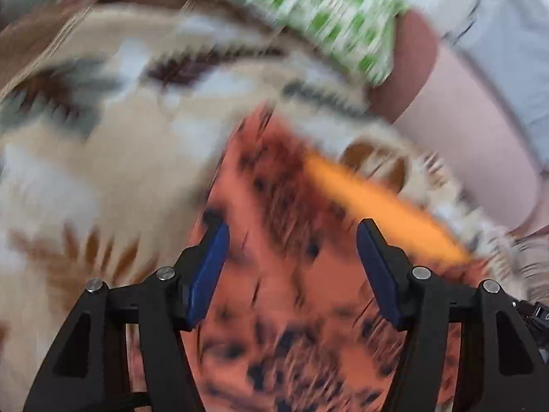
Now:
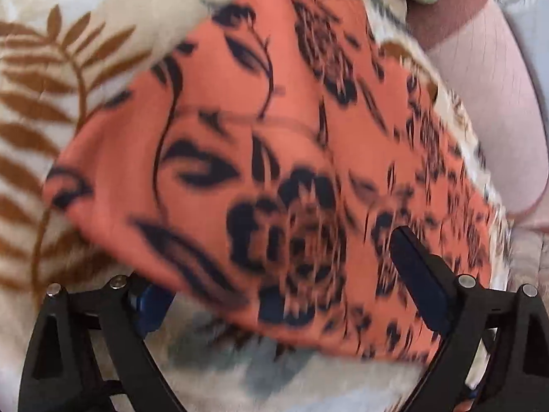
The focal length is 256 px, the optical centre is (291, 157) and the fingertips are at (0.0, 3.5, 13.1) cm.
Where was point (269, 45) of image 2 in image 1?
[245, 243]
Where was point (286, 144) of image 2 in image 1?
[275, 318]
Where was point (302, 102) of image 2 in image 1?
[278, 281]
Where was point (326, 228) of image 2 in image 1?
[318, 356]
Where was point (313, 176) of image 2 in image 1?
[298, 332]
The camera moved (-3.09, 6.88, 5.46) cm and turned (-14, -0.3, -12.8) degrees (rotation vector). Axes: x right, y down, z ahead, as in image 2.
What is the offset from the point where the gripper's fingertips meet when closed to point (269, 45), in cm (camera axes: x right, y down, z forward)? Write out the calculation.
In image 1: (245, 243)
Lens distortion: too large to triangulate
Depth by eye ≈ 12.5 cm
Right of the camera ≈ -1.2 cm
Down from the camera ≈ -5.9 cm
Offset = (right, down, depth) - fingertips = (-1.2, -5.9, 12.5) - (0.0, 3.5, 13.1) = (-1.2, -9.4, -0.6) cm
Is that point where the fingertips would close? no
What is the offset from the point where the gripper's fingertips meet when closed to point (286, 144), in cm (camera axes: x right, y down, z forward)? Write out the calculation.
In image 1: (275, 318)
Lens distortion: too large to triangulate
Depth by eye ≈ 11.1 cm
Right of the camera = (x - centre x) × depth / focal length = (286 - 291) × 11.1 / 256 = -0.2 cm
Down from the camera = (y - centre y) × depth / focal length = (144 - 157) × 11.1 / 256 = -0.6 cm
Offset = (right, down, depth) - fingertips = (-0.2, -0.6, 11.1) - (0.0, 3.5, 13.1) = (-0.2, -4.1, -2.0) cm
Is that point where the fingertips would close? no
